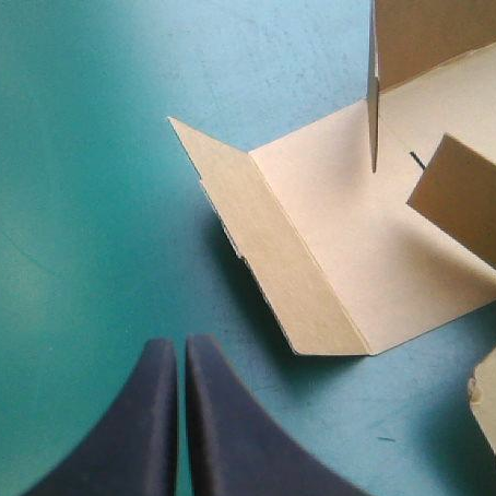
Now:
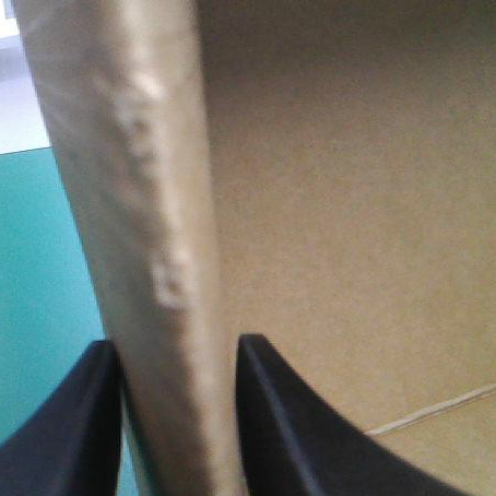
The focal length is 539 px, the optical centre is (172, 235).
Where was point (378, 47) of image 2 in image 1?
out of view
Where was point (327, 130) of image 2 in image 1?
out of view
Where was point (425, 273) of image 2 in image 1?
out of view
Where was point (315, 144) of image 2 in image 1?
out of view
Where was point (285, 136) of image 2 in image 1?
out of view
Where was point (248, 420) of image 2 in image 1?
on the gripper
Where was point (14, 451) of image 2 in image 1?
on the gripper
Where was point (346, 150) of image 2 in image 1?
out of view
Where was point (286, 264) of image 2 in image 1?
out of view
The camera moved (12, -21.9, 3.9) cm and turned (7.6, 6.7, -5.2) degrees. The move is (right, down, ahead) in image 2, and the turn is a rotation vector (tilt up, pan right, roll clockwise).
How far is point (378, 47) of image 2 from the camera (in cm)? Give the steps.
Match in image 1: out of view, so can't triangulate
Depth by eye ~ 16.2 cm
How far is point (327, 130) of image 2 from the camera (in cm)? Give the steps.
Match in image 1: out of view, so can't triangulate
Depth by eye ~ 16.6 cm
